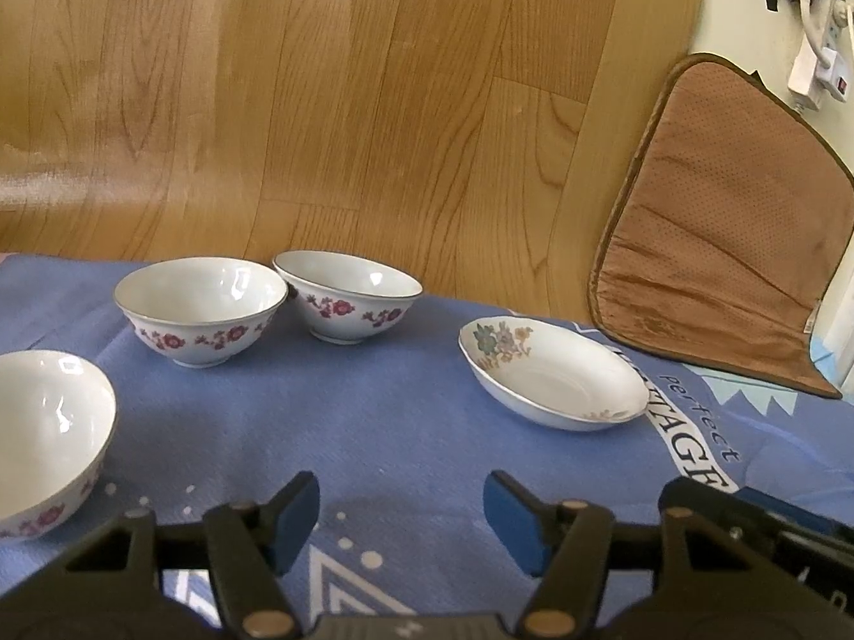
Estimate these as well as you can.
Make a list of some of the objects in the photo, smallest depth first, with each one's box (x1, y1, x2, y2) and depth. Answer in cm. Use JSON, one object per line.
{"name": "white floral bowl", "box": [273, 250, 423, 345], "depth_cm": 24.5}
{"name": "white floral bowl", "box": [114, 257, 287, 368], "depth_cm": 25.1}
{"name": "white floral plate", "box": [459, 316, 648, 432], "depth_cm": 29.4}

